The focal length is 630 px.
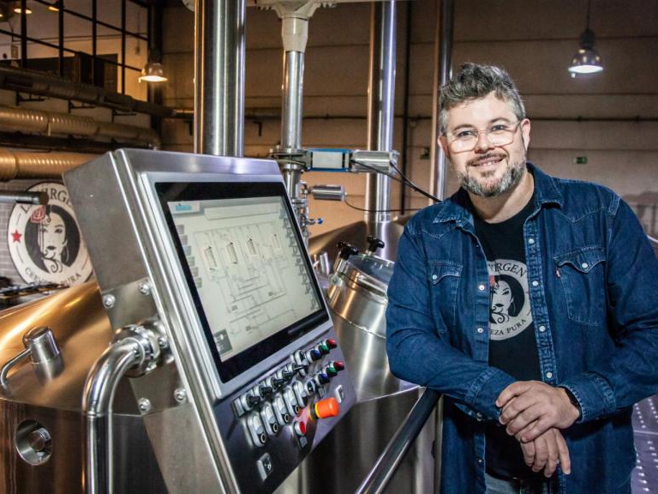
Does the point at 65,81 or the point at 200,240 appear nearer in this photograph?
the point at 200,240

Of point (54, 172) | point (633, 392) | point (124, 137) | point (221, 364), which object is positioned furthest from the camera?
point (124, 137)

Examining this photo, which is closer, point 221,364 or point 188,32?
point 221,364

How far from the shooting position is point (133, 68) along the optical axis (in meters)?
11.0

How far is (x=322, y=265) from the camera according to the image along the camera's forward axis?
273 centimetres

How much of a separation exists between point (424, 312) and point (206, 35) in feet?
3.17

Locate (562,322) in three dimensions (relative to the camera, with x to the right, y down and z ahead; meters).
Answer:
(0.47, 0.15, 1.26)

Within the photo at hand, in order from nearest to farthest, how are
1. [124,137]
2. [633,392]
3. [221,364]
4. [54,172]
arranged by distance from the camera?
[221,364] → [633,392] → [54,172] → [124,137]

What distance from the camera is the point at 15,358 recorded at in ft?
4.07

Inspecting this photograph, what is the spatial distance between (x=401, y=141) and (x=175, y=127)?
13.5 ft

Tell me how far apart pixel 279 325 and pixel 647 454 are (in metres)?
2.20

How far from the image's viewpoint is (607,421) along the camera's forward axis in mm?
1279

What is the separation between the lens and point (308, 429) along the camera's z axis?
107 centimetres

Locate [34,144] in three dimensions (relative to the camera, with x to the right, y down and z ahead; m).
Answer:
(-4.10, -1.43, 8.90)

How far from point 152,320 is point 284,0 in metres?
1.63

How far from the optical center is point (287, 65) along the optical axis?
2.17 meters

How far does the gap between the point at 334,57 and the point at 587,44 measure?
4.44 meters

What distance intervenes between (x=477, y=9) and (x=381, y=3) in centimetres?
515

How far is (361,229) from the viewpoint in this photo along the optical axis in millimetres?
3657

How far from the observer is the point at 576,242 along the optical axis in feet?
4.13

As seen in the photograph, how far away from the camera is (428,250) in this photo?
136 cm

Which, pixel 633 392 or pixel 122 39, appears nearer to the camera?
pixel 633 392

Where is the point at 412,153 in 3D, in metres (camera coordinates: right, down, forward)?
(1.31, -1.47, 9.92)
